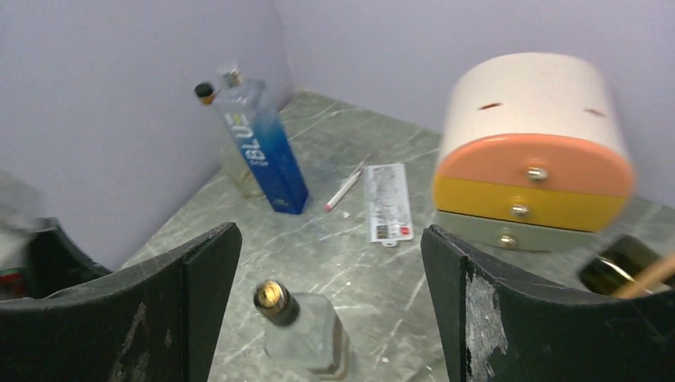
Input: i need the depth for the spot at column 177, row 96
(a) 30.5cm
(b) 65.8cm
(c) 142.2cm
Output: (b)
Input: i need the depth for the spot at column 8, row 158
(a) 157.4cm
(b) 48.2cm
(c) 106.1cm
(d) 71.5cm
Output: (b)
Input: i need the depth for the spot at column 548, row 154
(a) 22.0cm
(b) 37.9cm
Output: (b)
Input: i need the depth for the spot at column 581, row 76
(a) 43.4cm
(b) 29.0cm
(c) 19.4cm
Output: (a)
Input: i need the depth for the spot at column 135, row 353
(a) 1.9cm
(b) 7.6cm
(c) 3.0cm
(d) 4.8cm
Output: (b)
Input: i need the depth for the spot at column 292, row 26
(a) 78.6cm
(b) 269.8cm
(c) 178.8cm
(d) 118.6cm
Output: (a)
